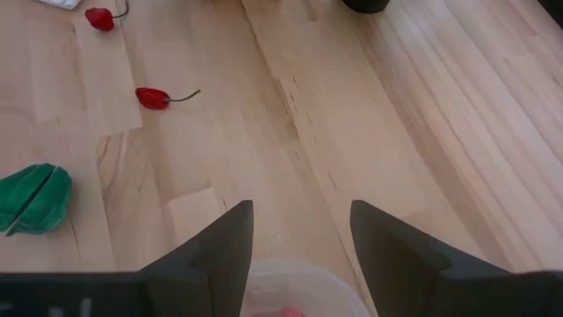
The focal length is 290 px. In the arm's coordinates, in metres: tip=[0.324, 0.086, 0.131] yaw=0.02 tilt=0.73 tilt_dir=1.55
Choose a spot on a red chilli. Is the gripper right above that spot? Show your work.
Red chilli: at (155, 97)
Going straight down, the gripper lands at: (283, 243)
Gap right in the image: about -0.125 m
Gap up in the image: about 0.134 m
Image right, in the arm's axes = (cos(yaw), sin(yaw)) = (cos(0.02), sin(0.02)) = (1.000, 0.020)
Image up, in the arm's axes = (-sin(yaw), cos(yaw)) = (-0.020, 1.000)
Move = gap right * image right + gap up * image up = -0.125 * (1.000, 0.020) + 0.134 * (-0.020, 1.000) = (-0.128, 0.132) m
New position = tip + move = (0.324, 0.086) + (-0.128, 0.132) = (0.196, 0.218) m
Distance to move = sqrt((-0.128)^2 + 0.132^2) = 0.184 m
Lined up (within 0.02 m)? 0.184 >= 0.02, so no
